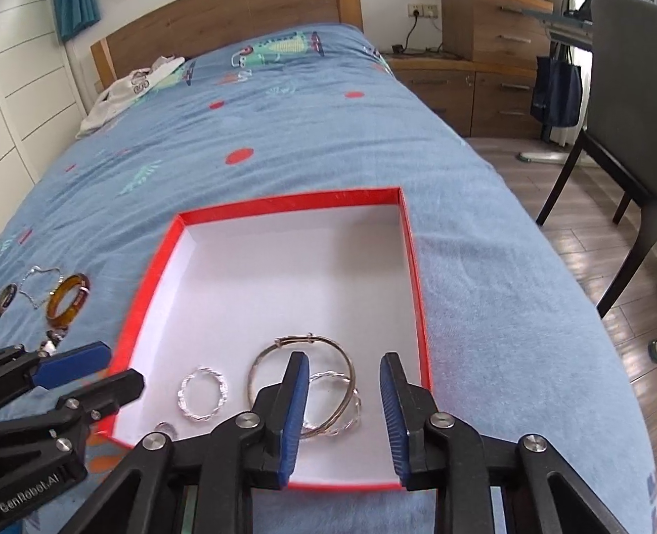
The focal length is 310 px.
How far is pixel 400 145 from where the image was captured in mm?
379

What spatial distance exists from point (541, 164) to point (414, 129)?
4.048 ft

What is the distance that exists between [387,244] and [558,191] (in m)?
0.921

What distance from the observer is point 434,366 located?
0.576 feet

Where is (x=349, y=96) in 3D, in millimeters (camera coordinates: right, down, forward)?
(40, -357, 582)

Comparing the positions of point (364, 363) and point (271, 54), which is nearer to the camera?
point (364, 363)

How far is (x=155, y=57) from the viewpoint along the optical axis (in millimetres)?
1268

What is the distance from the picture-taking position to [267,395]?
9.0 centimetres

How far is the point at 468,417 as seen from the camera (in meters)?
0.149

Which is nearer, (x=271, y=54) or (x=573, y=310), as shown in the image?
(x=573, y=310)

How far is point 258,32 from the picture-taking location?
1.266 metres

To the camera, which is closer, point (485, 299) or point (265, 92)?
point (485, 299)

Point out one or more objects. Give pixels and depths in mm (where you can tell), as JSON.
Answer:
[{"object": "bed", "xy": [317, 139], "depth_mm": 422}, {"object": "desk chair", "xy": [651, 88]}]

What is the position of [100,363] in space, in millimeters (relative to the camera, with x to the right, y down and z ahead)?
(-145, 58, 151)

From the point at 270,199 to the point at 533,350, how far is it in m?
0.231

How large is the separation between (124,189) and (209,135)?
189 millimetres

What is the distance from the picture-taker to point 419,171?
12.97 inches

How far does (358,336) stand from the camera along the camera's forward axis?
0.200 m
